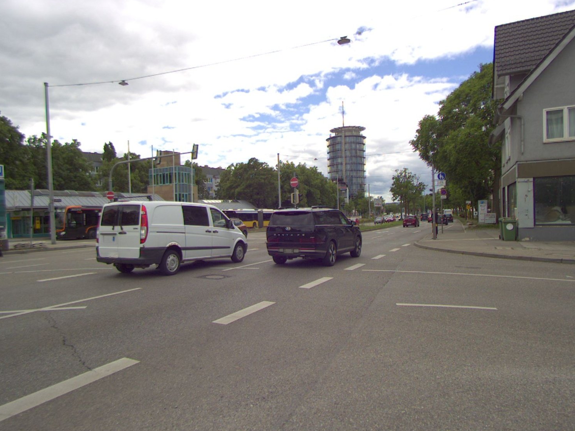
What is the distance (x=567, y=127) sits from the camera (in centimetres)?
1784

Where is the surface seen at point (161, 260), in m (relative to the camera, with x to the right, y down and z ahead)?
(-3.24, 1.12, 9.68)

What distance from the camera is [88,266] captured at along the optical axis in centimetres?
865

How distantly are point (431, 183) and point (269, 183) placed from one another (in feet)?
181

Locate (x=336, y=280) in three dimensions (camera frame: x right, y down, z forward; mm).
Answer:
(1045, 1353, 8289)

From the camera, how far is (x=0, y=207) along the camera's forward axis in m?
17.8

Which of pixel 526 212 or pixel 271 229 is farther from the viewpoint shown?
pixel 526 212

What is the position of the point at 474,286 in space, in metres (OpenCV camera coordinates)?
(3.75, 1.37, 7.80)

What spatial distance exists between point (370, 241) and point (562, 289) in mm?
12104

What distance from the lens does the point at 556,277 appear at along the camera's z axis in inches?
349

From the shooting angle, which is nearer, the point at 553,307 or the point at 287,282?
the point at 553,307

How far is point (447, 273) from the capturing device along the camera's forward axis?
9271mm

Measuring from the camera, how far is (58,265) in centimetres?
1126

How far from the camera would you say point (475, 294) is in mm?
7004

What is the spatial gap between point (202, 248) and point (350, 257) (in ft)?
15.9

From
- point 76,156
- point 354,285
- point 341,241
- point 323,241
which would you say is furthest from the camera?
point 76,156

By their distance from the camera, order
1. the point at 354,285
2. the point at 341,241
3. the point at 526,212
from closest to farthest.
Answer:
the point at 354,285
the point at 341,241
the point at 526,212

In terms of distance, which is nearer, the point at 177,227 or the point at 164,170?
the point at 177,227

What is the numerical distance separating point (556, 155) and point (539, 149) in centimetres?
75

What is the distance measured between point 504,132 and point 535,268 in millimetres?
15762

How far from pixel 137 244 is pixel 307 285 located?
163 inches

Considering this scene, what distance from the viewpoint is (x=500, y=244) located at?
15010mm

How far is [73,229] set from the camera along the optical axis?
886 cm
